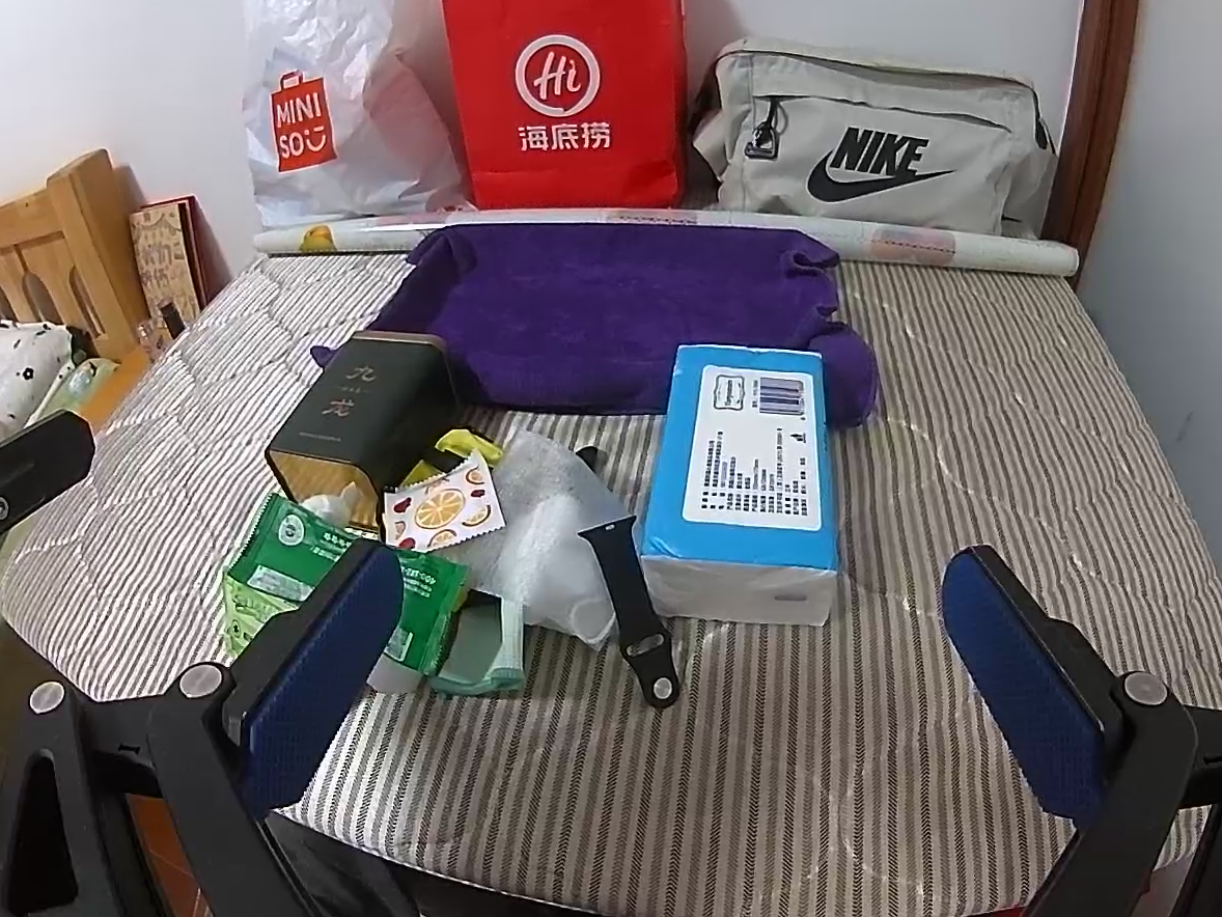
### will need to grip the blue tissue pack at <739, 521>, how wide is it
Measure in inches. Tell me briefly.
Close to 3.4 inches.

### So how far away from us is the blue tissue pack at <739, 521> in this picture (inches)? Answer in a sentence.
I'd say 11.2 inches.

